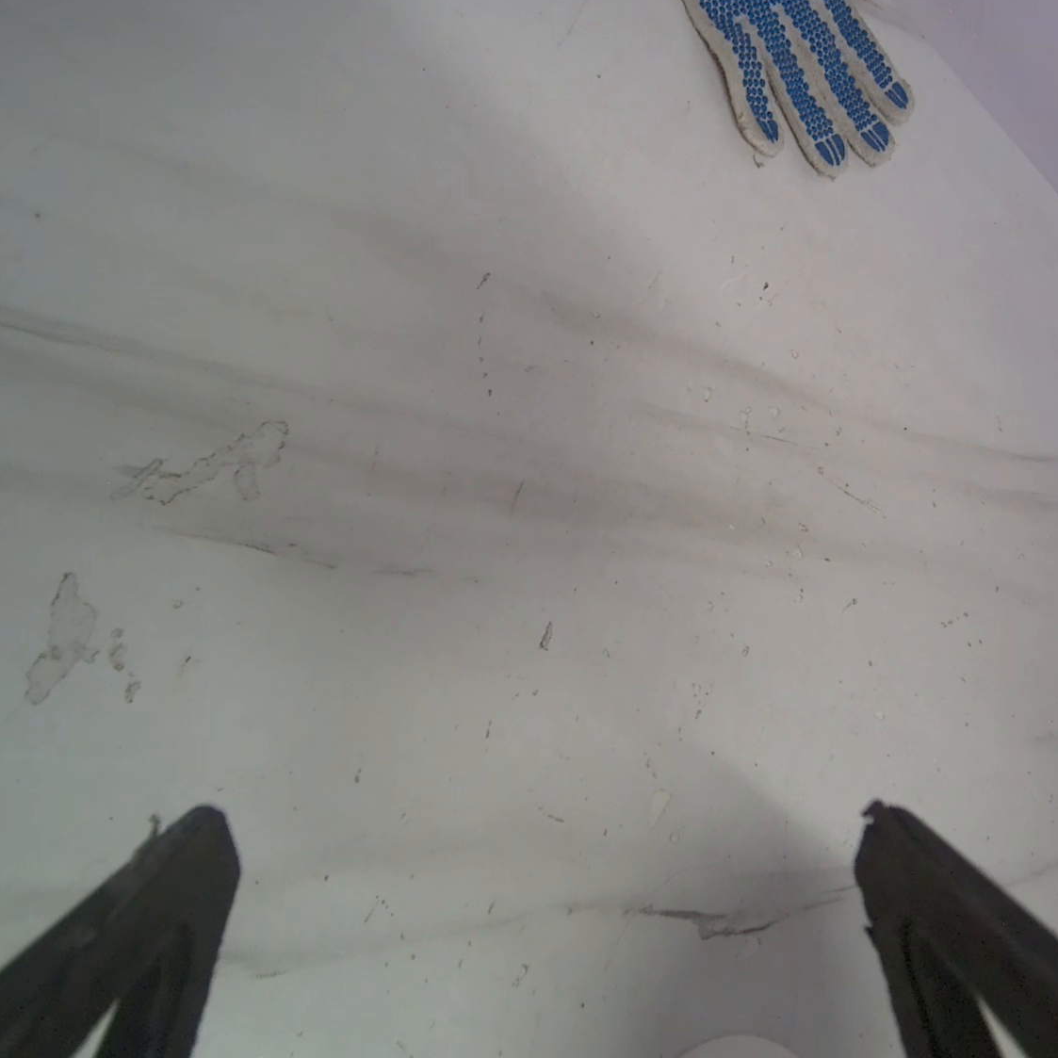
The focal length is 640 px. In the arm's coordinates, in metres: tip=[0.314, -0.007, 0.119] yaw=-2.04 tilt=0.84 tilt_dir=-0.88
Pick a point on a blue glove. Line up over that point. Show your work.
Blue glove: pixel (770, 11)
Going straight down, the gripper lands at: (415, 763)
Offset right in the image ≈ 0.150 m
Offset up in the image ≈ 0.314 m
Image right, in the arm's axes = (cos(yaw), sin(yaw)) = (cos(-2.04), sin(-2.04)) = (-0.452, -0.892)
Image up, in the arm's axes = (-sin(yaw), cos(yaw)) = (0.892, -0.452)
Move = offset right · image right + offset up · image up = 0.150 · (-0.452, -0.892) + 0.314 · (0.892, -0.452) = (0.212, -0.276) m
New position = tip + move = (0.314, -0.007) + (0.212, -0.276) = (0.526, -0.283) m
Distance to move = √(0.212² + (-0.276)²) = 0.348 m
Lined up already (within 0.02 m)? 0.348 ≥ 0.02, so no
